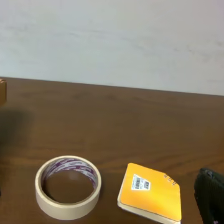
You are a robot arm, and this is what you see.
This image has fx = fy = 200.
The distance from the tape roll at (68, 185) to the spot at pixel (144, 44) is 44 centimetres.
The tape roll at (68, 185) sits 29 centimetres from the camera.
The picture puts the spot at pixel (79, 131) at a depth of 41 centimetres.
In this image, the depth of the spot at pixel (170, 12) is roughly 54 centimetres.
